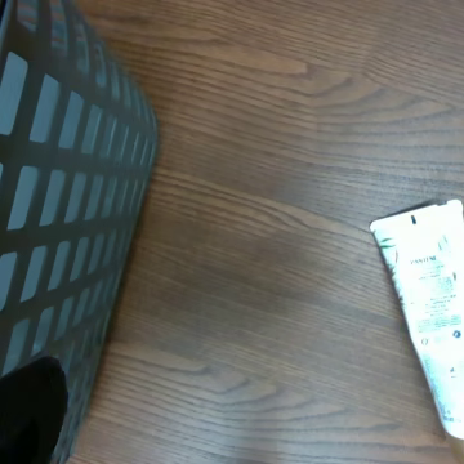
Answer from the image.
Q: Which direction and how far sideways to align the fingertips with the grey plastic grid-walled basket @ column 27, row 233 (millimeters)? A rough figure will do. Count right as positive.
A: -106
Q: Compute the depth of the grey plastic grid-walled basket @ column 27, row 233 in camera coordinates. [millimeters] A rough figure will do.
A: 177
